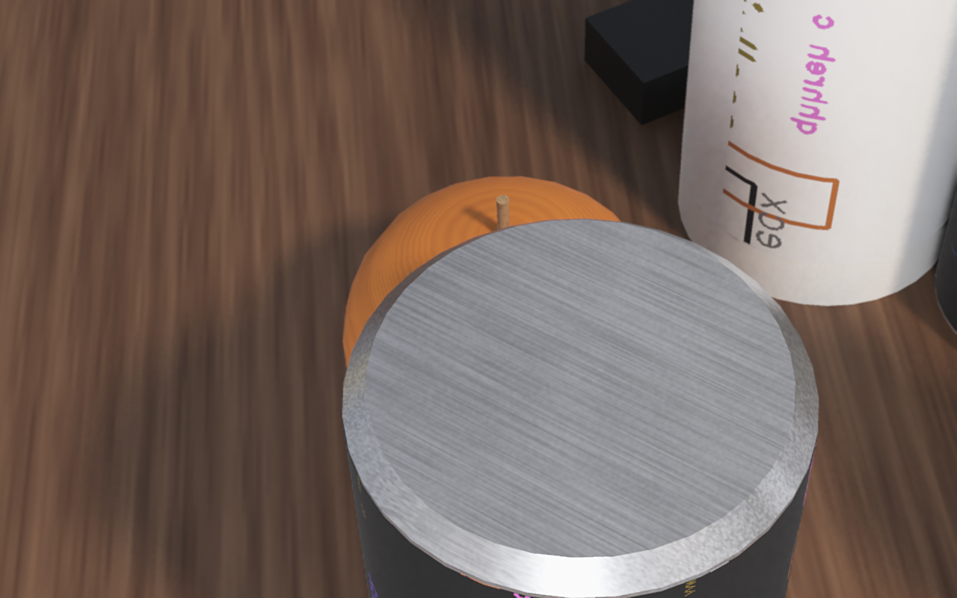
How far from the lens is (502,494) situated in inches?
9.91

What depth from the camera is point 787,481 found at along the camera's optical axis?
10.03 inches

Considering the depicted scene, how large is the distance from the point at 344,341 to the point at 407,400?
0.340ft

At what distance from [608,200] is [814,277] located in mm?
60

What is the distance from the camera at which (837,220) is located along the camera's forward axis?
0.394 metres

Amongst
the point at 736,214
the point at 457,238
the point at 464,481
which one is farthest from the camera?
the point at 736,214

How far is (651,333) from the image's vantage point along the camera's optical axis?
27.1cm

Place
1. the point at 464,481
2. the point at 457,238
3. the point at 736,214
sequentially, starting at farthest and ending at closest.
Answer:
the point at 736,214, the point at 457,238, the point at 464,481

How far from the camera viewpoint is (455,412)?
0.859 feet

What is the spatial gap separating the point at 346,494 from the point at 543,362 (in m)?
0.129

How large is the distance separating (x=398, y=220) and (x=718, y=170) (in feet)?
0.274

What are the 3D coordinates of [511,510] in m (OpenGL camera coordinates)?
(0.005, -0.031, -0.250)

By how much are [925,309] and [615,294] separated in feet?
0.536

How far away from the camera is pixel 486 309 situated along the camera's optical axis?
10.82 inches

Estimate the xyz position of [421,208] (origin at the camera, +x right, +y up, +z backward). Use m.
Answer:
(-0.012, 0.019, -0.360)

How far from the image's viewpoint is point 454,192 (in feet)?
1.187

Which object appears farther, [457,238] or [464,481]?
[457,238]

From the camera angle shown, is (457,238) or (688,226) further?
(688,226)

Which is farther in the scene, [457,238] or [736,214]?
[736,214]

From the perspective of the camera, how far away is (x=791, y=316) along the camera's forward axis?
0.415m

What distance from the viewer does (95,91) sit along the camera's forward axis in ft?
1.559

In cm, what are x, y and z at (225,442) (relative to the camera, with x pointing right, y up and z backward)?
(-5.8, -3.3, -39.6)
